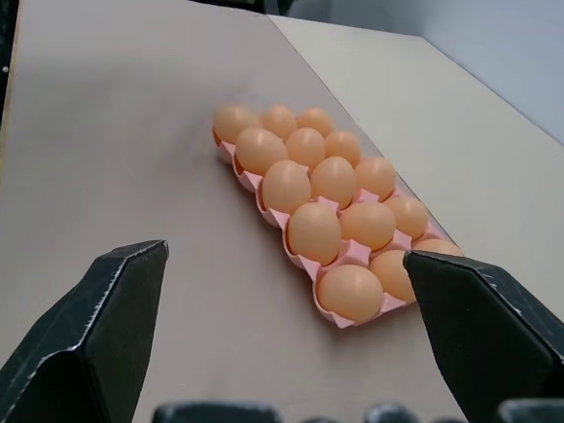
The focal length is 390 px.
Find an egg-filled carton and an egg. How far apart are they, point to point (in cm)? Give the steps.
Egg-filled carton: at (356, 253), depth ≈ 27.9 cm
Egg: at (349, 291), depth ≈ 24.5 cm
Offset across the image ≈ 2.6 cm
Depth offset = 27.9 - 24.5 = 3.4 cm
Distance = √(offset across the image² + depth offset²) = √(2.6² + 3.4²) = 4.3 cm
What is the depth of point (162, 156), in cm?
35.3
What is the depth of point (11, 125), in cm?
33.7
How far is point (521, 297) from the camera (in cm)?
6.7
